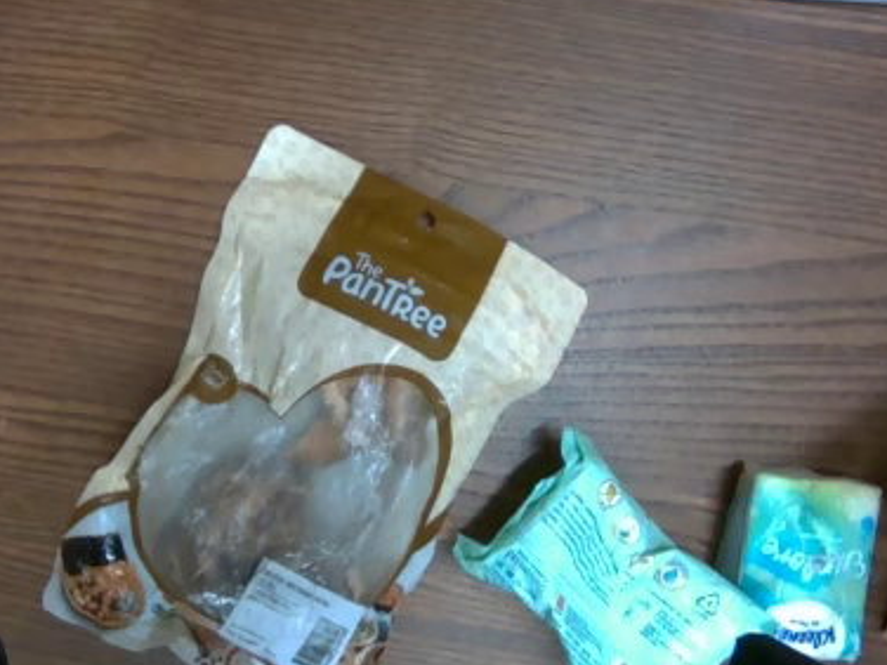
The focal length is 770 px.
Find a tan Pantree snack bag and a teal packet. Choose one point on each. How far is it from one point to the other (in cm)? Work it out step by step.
Tan Pantree snack bag: pixel (385, 321), depth ≈ 30.5 cm
Teal packet: pixel (647, 614), depth ≈ 31.0 cm
Offset in the image plane ≈ 15.9 cm
Depth offset = 31.0 − 30.5 = 0.5 cm
Distance = √(offset in the image plane² + depth offset²) = √(15.9² + 0.5²) = 15.9 cm
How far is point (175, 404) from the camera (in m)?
0.322
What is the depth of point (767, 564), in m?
0.308
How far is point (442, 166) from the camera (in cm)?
33.6
